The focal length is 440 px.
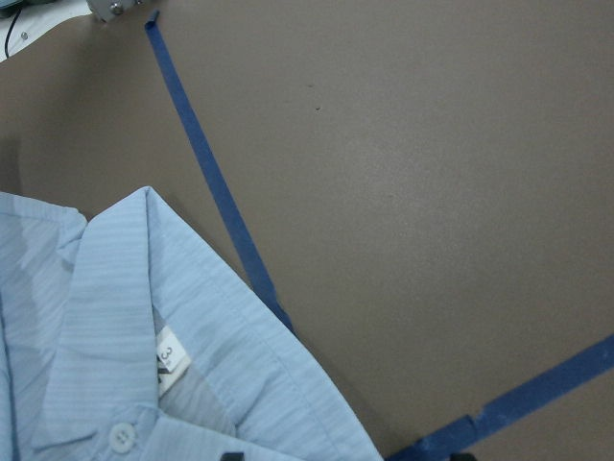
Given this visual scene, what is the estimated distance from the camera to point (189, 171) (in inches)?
10.55

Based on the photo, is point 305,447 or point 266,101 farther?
point 266,101

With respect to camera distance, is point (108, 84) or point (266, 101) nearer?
point (266, 101)

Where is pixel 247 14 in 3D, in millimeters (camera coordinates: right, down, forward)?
(-46, -160, 331)

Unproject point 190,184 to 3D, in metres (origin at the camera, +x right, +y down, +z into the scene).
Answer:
(-0.070, -0.026, 0.263)

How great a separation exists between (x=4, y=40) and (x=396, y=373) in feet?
2.269

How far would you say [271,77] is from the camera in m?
0.292

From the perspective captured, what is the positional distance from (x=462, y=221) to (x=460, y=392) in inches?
3.11

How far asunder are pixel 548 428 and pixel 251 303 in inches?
5.23

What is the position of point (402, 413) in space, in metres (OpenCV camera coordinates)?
(0.038, 0.074, 0.178)

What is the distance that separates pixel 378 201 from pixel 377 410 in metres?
0.101

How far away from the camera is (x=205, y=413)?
19.6 cm

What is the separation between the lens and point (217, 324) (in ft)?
0.702

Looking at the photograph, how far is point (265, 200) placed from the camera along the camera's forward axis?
0.245 m

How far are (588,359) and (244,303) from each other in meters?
0.148

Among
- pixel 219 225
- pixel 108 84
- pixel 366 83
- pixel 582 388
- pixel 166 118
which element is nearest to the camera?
pixel 582 388

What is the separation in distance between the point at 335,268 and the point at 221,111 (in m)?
0.137

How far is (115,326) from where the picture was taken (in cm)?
22.7

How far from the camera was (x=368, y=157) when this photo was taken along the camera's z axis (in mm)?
244

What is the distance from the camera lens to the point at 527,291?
0.191m

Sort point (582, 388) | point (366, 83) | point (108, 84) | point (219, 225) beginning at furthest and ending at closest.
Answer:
point (108, 84) > point (366, 83) > point (219, 225) > point (582, 388)

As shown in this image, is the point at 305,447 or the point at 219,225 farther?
the point at 219,225

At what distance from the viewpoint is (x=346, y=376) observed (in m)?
0.191
